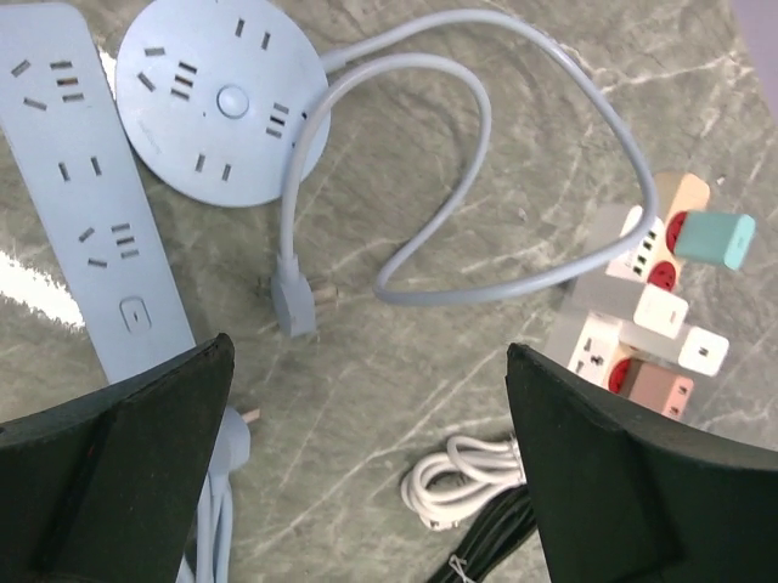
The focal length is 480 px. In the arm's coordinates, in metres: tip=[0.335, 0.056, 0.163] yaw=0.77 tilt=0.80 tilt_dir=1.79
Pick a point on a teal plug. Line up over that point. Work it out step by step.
Teal plug: pixel (711, 237)
Where the gripper would land: (257, 273)
Error right in the picture ≈ 0.348 m
Error up in the picture ≈ 0.012 m
Picture right, in the arm's axes = (cos(yaw), sin(yaw)) = (cos(0.77), sin(0.77)) = (0.718, 0.696)
Picture up, in the arm's axes = (-sin(yaw), cos(yaw)) = (-0.696, 0.718)
Move = error right × picture right + error up × picture up = 0.348 × (0.718, 0.696) + 0.012 × (-0.696, 0.718) = (0.242, 0.251) m
New position = tip + move = (0.335, 0.056) + (0.242, 0.251) = (0.577, 0.307) m
Length of the move = √(0.242² + 0.251²) = 0.349 m
Lined up before moving (within 0.02 m)? 0.349 ≥ 0.02, so no
